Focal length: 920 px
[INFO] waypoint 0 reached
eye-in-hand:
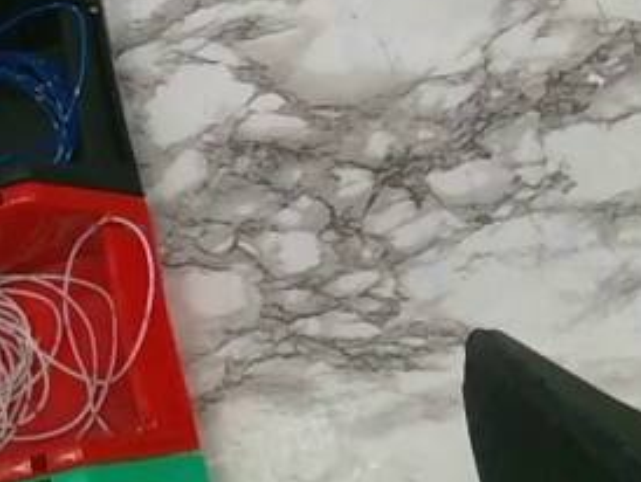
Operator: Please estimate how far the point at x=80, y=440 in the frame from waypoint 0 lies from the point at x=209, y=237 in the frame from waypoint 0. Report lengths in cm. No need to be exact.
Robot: 14
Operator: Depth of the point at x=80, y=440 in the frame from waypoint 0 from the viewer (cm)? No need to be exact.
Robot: 35
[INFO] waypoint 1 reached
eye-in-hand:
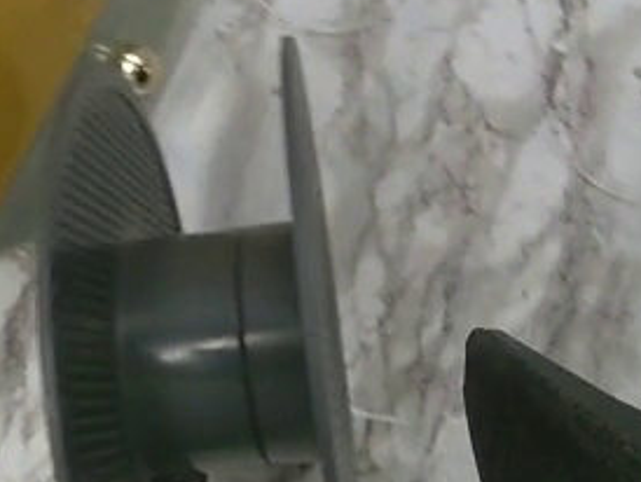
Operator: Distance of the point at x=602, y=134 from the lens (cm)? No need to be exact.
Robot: 43
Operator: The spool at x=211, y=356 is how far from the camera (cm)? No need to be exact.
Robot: 28
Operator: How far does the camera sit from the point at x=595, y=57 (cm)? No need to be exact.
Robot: 44
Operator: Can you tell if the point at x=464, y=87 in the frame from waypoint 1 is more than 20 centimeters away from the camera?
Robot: Yep.
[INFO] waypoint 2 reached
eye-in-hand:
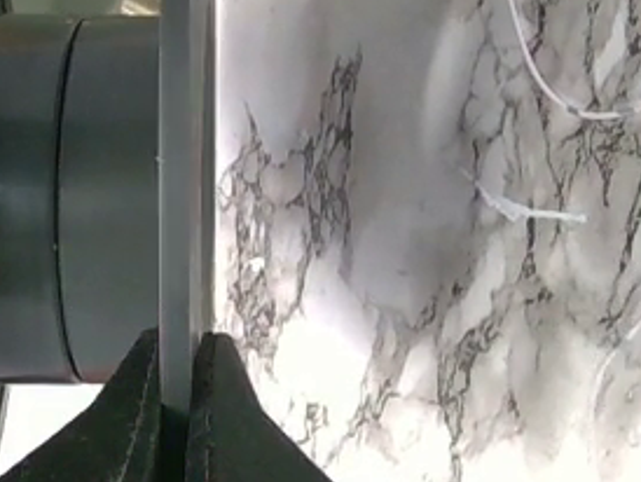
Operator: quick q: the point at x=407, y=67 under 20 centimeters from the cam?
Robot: Nope.
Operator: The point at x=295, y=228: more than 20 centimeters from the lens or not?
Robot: Yep.
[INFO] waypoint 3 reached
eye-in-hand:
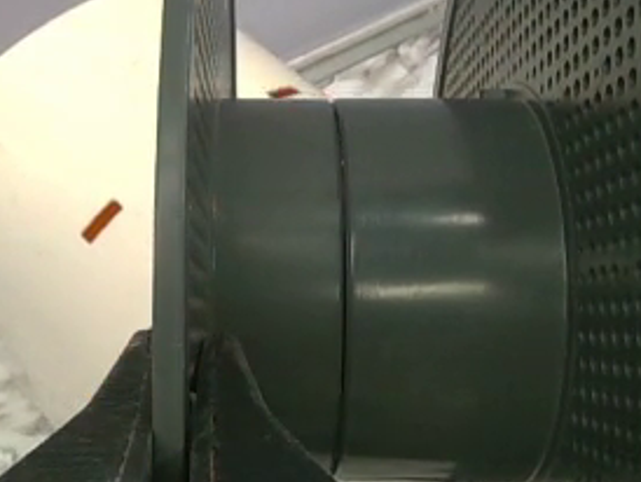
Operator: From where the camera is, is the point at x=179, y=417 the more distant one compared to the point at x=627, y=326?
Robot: Nope.
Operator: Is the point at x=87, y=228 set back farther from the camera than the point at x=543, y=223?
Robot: Yep.
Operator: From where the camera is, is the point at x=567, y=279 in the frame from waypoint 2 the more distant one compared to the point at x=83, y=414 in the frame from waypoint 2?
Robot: Yep.
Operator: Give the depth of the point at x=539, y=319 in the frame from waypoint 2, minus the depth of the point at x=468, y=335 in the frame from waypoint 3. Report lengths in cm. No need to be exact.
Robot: 10
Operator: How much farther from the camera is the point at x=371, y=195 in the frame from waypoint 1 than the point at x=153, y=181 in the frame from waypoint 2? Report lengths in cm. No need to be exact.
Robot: 27
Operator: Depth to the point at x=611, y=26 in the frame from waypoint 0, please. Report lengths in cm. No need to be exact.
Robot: 48
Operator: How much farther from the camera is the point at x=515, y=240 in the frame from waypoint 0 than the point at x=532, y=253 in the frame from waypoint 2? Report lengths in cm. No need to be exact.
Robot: 19
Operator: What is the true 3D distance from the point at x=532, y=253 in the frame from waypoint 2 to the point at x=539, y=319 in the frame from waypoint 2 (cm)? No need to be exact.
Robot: 2
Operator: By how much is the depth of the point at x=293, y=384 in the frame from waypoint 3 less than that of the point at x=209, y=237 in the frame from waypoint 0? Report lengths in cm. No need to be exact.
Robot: 29
